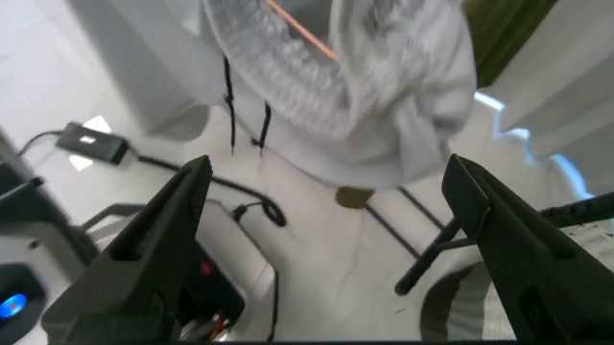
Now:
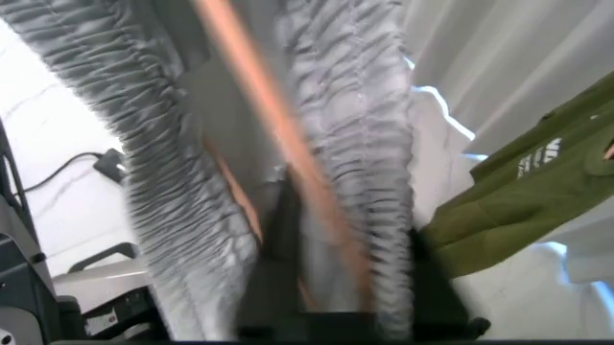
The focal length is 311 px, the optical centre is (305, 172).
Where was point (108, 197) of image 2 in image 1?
[83, 172]
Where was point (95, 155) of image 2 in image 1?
[55, 134]
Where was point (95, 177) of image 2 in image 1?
[62, 156]
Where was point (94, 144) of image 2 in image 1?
[50, 122]
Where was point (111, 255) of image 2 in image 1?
[106, 217]
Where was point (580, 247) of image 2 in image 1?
[540, 126]
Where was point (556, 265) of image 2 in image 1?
[523, 150]
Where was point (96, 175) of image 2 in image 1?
[62, 154]
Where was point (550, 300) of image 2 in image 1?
[520, 179]
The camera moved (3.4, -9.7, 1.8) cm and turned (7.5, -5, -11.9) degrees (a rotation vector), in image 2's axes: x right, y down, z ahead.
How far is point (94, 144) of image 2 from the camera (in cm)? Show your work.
In image 1: (50, 122)
Lens distortion: too large to triangulate
Depth by eye: about 116.8 cm
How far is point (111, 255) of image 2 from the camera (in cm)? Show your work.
In image 1: (106, 217)
Lens distortion: small
Corrected for the turn = (106, 217) rotated by (-7.5, 5, 11.9) degrees = (130, 217)
Shift in y = 217 - 255 = -38 px
Pixels from centre = 217 - 172 = 45 px
Depth = (focal length * move down - pixels from centre * move ahead) / shift = (311 * (-9.7) - 45 * 1.8) / (-38) = (-3016.7 - 81) / (-38) = -3097.7 / (-38) = 81.5 cm
